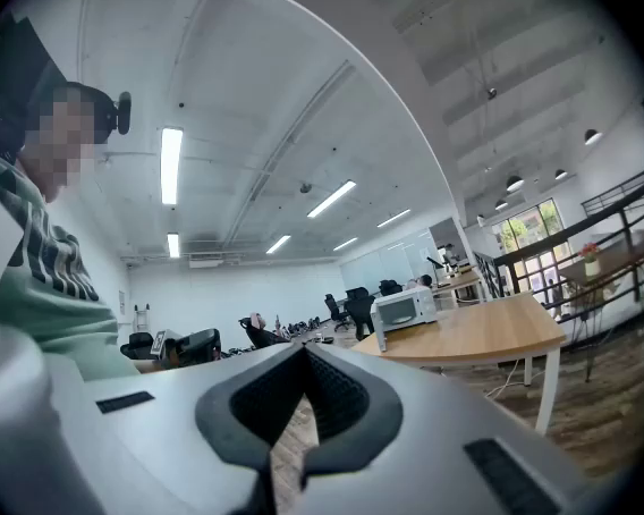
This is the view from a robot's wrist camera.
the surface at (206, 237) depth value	13 ft
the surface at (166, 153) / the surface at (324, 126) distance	7 ft
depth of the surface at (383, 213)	21 ft
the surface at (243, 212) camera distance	12 ft
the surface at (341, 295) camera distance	25 ft
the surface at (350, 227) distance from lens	24 ft
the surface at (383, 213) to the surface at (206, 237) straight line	20 ft
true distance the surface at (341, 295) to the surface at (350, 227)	10 ft
